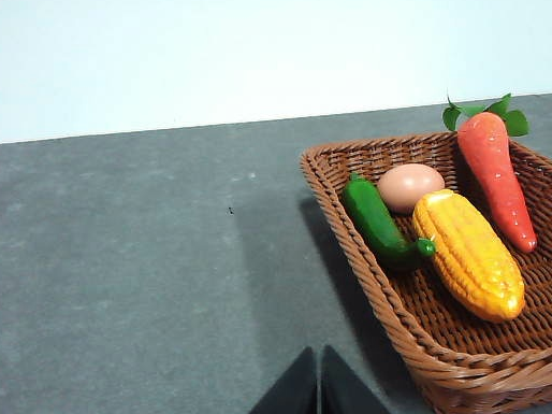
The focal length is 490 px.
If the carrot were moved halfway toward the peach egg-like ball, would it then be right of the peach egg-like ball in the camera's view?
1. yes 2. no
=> 1. yes
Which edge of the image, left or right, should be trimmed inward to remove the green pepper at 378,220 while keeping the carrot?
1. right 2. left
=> 2. left
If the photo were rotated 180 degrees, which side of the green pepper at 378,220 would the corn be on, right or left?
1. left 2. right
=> 1. left
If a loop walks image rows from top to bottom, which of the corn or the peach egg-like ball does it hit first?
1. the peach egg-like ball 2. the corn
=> 1. the peach egg-like ball
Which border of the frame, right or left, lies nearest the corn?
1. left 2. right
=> 2. right
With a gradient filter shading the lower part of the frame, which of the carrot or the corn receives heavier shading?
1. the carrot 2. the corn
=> 2. the corn
